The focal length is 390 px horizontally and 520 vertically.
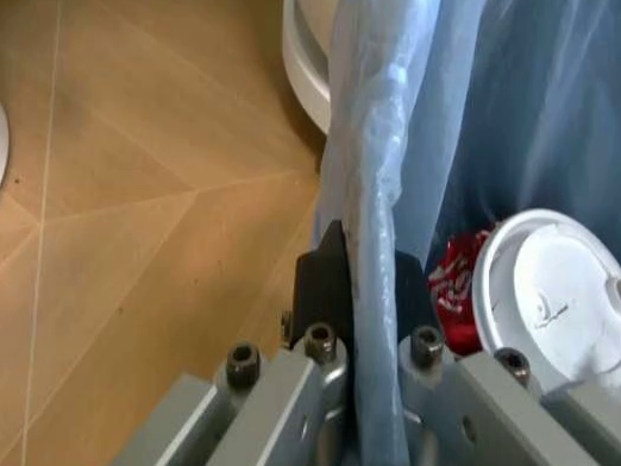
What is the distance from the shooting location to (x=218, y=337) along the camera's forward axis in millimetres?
458

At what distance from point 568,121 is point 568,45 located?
31 mm

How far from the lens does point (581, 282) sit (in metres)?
0.182

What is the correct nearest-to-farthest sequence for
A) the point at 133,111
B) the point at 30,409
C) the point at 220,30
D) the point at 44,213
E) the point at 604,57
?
the point at 604,57 → the point at 30,409 → the point at 44,213 → the point at 133,111 → the point at 220,30

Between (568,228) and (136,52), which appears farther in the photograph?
(136,52)

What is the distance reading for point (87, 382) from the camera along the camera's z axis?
42.7 centimetres

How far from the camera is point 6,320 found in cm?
44.8

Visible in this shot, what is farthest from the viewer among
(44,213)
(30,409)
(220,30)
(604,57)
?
(220,30)

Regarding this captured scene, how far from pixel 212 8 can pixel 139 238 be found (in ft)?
1.179

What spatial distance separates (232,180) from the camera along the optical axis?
0.550 m

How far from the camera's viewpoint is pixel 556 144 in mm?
205

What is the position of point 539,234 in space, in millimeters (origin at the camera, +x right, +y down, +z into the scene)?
(115, 1, 189)

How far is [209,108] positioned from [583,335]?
0.541 m

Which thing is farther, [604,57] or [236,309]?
[236,309]

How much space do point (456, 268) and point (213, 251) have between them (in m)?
0.356

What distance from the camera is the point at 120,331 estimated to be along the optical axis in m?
0.453

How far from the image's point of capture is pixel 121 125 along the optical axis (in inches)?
22.61

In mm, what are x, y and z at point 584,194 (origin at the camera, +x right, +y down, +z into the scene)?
(153, -16, 210)

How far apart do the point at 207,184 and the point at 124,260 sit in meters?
0.131

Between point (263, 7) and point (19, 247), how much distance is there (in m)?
0.475

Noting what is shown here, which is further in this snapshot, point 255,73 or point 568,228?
point 255,73

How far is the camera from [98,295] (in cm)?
46.8

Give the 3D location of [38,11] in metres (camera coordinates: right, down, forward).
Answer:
(-0.454, -0.278, 0.656)
